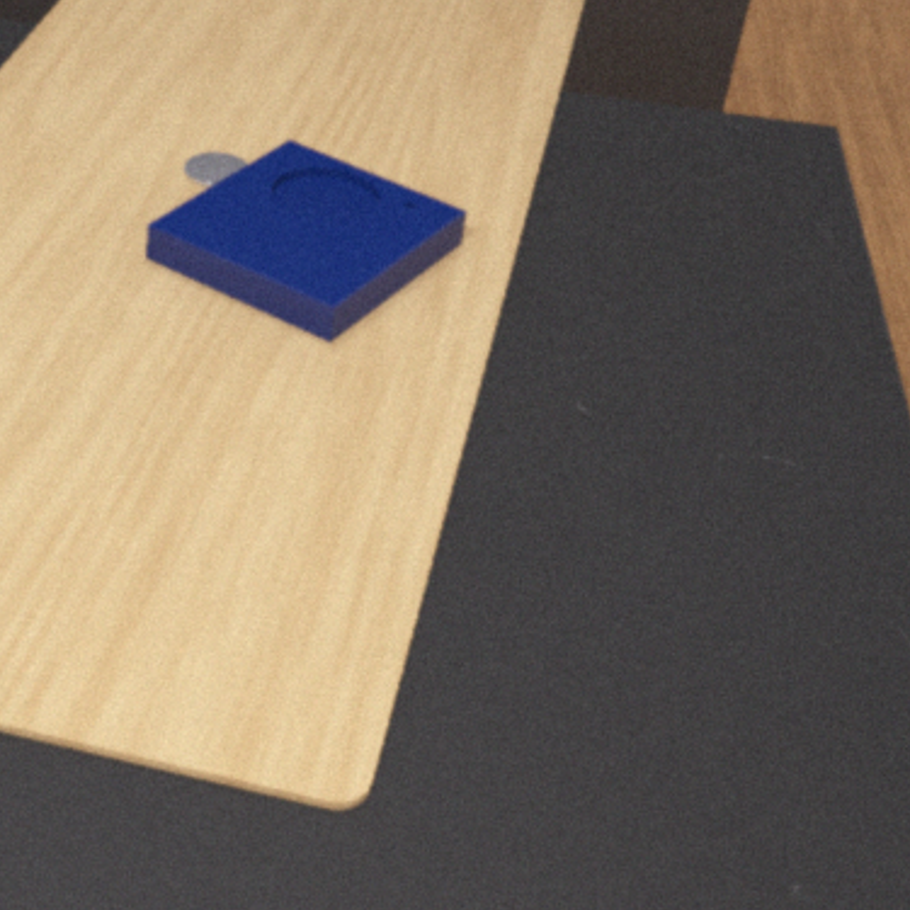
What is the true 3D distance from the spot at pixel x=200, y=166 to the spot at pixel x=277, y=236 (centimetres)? About 7.5 centimeters.
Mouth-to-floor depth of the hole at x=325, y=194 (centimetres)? About 0.3 centimeters.
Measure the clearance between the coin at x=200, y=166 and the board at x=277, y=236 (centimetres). About 0.6 centimeters.
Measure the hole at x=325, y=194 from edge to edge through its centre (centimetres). About 3.9 centimeters.
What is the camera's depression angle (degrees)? About 37 deg.
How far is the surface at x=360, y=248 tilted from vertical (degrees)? About 90 deg.
